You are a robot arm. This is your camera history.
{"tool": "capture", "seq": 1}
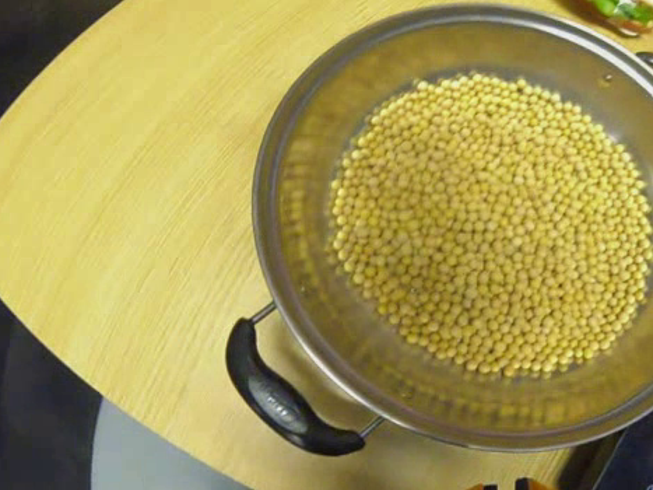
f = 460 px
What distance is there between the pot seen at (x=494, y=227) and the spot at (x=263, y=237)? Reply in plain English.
The pot seen at (x=494, y=227) and the spot at (x=263, y=237) sit about 13.5cm from each other.
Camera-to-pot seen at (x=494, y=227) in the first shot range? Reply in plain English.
The distance between the lens and the pot seen at (x=494, y=227) in the first shot is 24.9cm.
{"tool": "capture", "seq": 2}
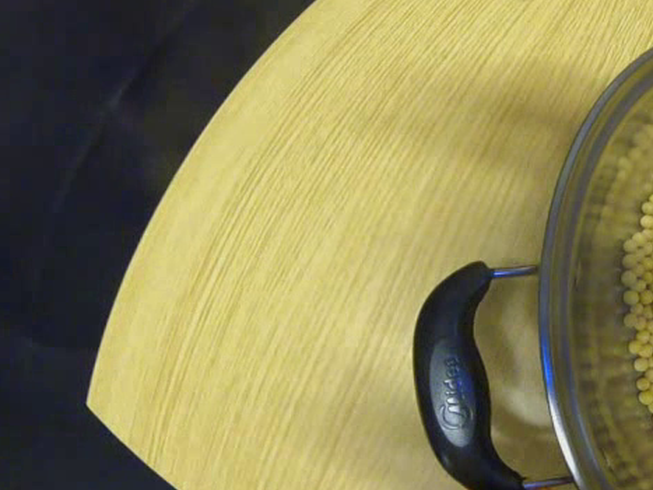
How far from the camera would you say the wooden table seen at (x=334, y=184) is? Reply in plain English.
Judging by eye, the wooden table seen at (x=334, y=184) is 23.7cm from the camera.
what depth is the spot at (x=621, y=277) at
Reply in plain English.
Along the camera's viewing axis, the spot at (x=621, y=277) is 15.9cm out.
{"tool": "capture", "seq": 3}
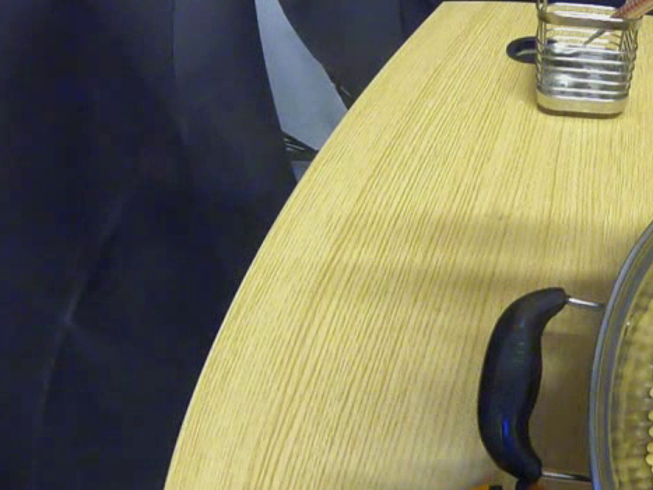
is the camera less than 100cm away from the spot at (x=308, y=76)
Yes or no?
yes
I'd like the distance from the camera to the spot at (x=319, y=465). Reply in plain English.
The camera's distance to the spot at (x=319, y=465) comes out to 20.0cm.
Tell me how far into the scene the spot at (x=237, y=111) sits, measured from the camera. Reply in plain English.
From where the picture was taken, the spot at (x=237, y=111) is about 59.7cm away.
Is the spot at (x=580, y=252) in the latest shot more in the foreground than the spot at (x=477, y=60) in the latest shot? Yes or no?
yes
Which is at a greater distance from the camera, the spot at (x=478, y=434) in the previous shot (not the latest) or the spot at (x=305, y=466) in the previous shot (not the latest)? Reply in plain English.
Between the spot at (x=478, y=434) in the previous shot (not the latest) and the spot at (x=305, y=466) in the previous shot (not the latest), the greater distance from the camera belongs to the spot at (x=305, y=466) in the previous shot (not the latest).
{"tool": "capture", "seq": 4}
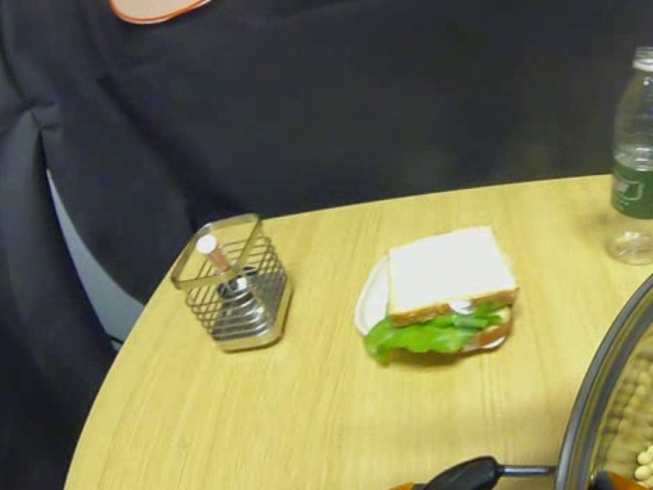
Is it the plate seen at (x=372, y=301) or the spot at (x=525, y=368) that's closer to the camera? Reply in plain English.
Of the two, the plate seen at (x=372, y=301) and the spot at (x=525, y=368), the one nearest the camera is the spot at (x=525, y=368).
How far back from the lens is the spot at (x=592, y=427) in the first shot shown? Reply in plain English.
The z-distance from the camera to the spot at (x=592, y=427) in the first shot shown is 16.6cm.
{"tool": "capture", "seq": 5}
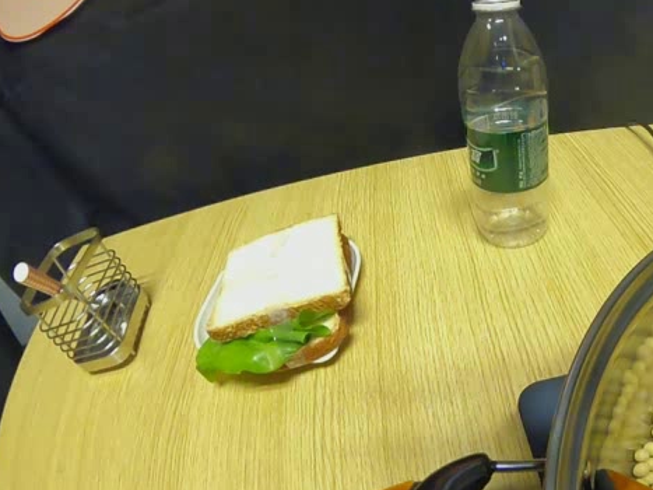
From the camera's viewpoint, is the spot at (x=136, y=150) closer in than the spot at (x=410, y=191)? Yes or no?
no
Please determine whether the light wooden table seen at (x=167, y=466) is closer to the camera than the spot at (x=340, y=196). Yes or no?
yes
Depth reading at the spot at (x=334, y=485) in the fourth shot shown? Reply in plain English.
The z-distance from the camera to the spot at (x=334, y=485) in the fourth shot shown is 27.0cm.
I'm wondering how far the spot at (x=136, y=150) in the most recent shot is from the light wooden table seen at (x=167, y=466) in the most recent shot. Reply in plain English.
In the real scene, the light wooden table seen at (x=167, y=466) in the most recent shot and the spot at (x=136, y=150) in the most recent shot are separated by 47.2cm, point to point.
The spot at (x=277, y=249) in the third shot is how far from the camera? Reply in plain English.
The distance from the camera to the spot at (x=277, y=249) in the third shot is 30.0cm.
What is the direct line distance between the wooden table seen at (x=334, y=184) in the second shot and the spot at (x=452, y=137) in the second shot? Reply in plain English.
The 3D distance between the wooden table seen at (x=334, y=184) in the second shot and the spot at (x=452, y=137) in the second shot comes to 6.8cm.
